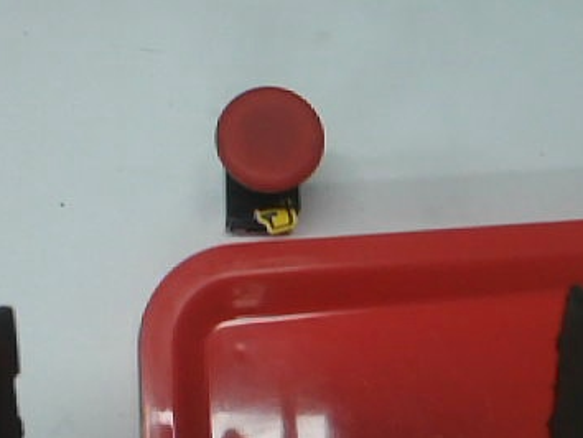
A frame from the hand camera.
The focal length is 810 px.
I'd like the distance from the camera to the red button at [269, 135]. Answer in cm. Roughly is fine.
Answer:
28 cm.
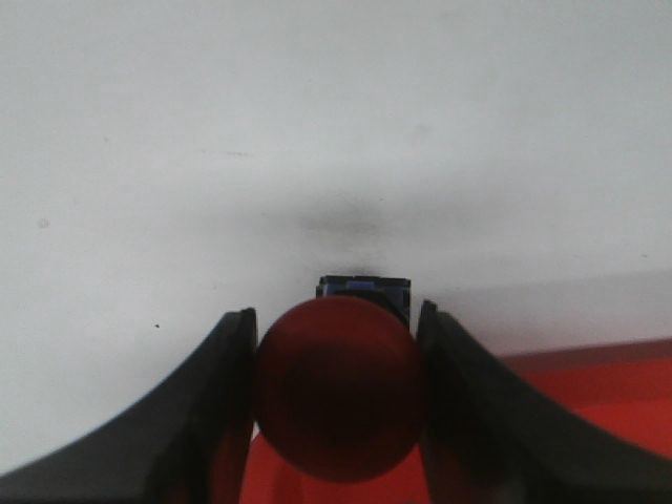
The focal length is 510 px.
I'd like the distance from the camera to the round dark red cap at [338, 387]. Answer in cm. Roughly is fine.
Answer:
10 cm.
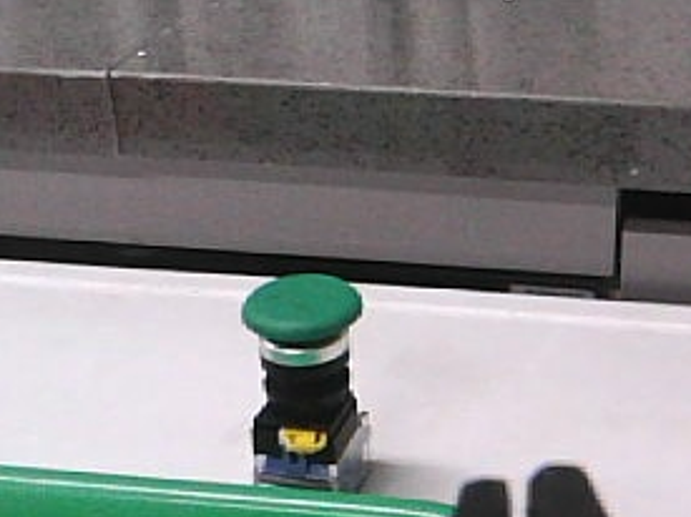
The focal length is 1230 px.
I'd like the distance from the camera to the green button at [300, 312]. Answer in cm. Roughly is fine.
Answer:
40 cm.
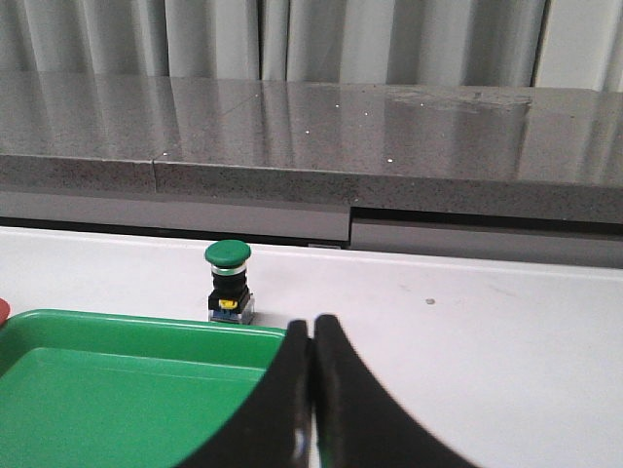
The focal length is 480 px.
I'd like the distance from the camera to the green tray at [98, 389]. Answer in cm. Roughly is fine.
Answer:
36 cm.
